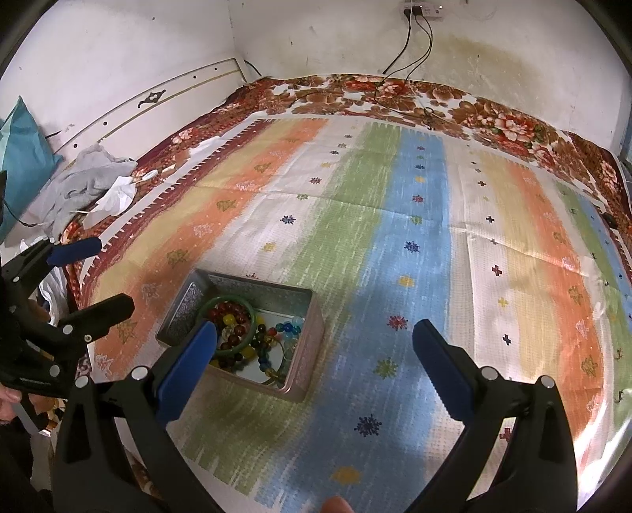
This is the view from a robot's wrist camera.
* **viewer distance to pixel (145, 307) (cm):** 27.8
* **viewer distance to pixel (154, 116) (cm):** 71.9
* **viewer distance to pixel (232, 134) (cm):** 68.1
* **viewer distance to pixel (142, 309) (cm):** 27.6
